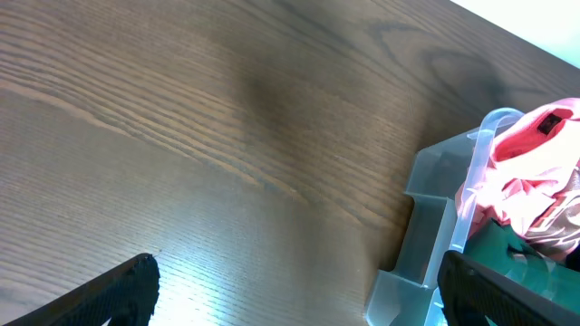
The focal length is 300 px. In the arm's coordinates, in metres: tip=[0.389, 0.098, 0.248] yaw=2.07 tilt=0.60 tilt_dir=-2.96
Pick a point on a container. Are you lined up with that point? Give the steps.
Container: at (405, 303)
Going straight down, the gripper lands at: (244, 216)
Offset right in the image ~ 0.168 m
Offset up in the image ~ -0.089 m
Image right, in the arm's axes = (cos(yaw), sin(yaw)) = (cos(2.07), sin(2.07)) = (-0.479, 0.878)
Image up, in the arm's axes = (-sin(yaw), cos(yaw)) = (-0.878, -0.479)
Move = offset right * image right + offset up * image up = 0.168 * (-0.479, 0.878) + (-0.089) * (-0.878, -0.479) = (-0.002, 0.190) m
New position = tip + move = (0.389, 0.098) + (-0.002, 0.190) = (0.387, 0.288) m
Distance to move = sqrt((-0.002)**2 + 0.190**2) = 0.190 m
Lined up (within 0.02 m)? 0.190 >= 0.02, so no
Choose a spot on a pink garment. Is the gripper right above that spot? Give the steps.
Pink garment: at (535, 158)
Going straight down, the gripper lands at: (244, 216)
Offset right in the image ~ 0.230 m
Offset up in the image ~ 0.056 m
Image right, in the arm's axes = (cos(yaw), sin(yaw)) = (cos(2.07), sin(2.07)) = (-0.479, 0.878)
Image up, in the arm's axes = (-sin(yaw), cos(yaw)) = (-0.878, -0.479)
Move = offset right * image right + offset up * image up = 0.230 * (-0.479, 0.878) + 0.056 * (-0.878, -0.479) = (-0.159, 0.175) m
New position = tip + move = (0.389, 0.098) + (-0.159, 0.175) = (0.230, 0.273) m
Distance to move = sqrt((-0.159)**2 + 0.175**2) = 0.236 m
Lined up (within 0.02 m)? 0.236 >= 0.02, so no
